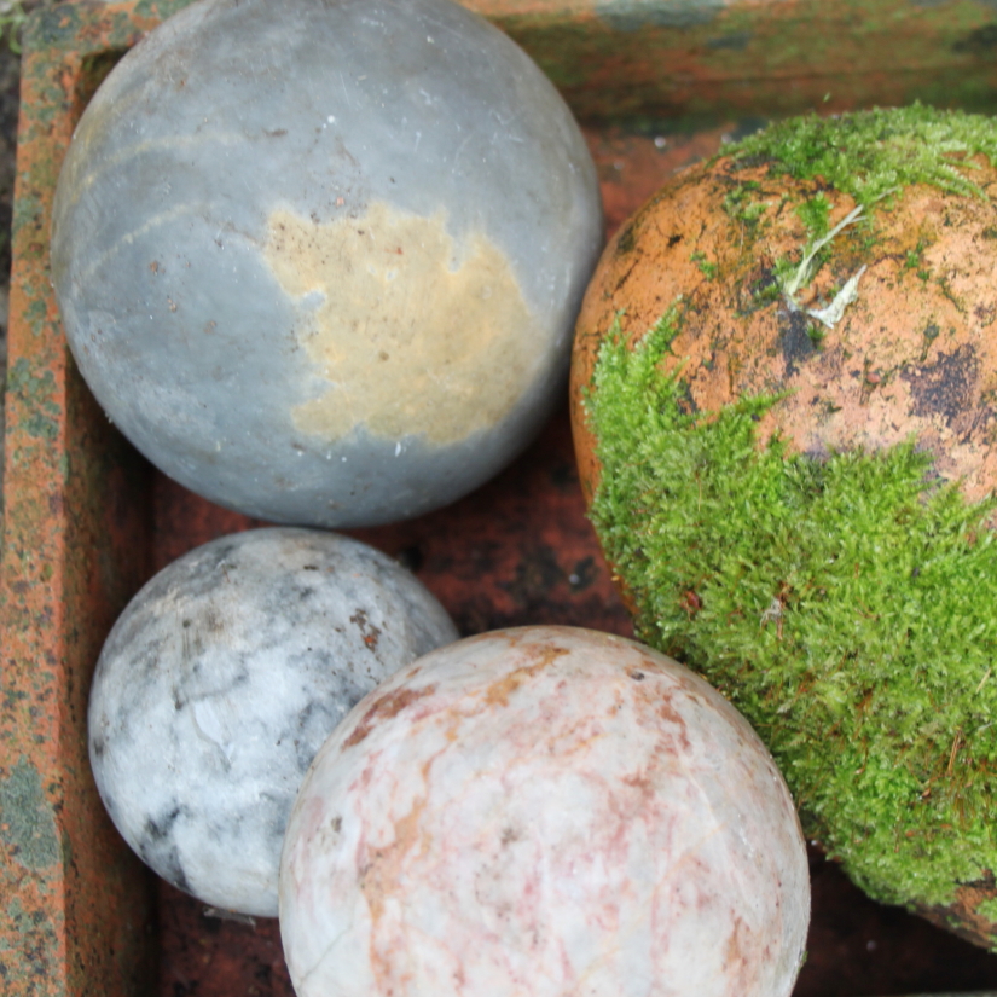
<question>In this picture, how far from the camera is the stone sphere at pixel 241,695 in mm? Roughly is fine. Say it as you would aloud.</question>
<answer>two hundred forty-two millimetres</answer>
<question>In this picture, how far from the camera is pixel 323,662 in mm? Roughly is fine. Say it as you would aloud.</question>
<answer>two hundred forty-six millimetres</answer>
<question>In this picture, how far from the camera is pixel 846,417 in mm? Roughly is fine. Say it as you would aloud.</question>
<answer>two hundred twenty-six millimetres</answer>
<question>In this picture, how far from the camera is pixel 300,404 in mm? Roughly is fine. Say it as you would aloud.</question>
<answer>two hundred forty-three millimetres</answer>
